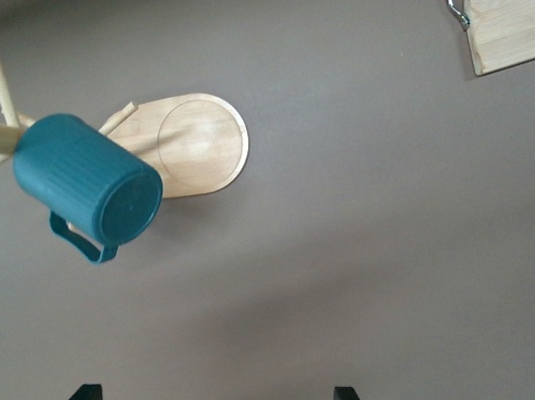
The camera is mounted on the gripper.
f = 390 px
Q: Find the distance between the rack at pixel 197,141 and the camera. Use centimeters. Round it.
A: Its depth is about 54 centimeters.
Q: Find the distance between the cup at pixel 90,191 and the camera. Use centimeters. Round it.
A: Its depth is about 29 centimeters.
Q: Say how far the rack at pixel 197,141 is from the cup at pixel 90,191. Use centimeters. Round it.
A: That's roughly 28 centimeters.
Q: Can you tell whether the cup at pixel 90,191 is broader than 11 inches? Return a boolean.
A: False
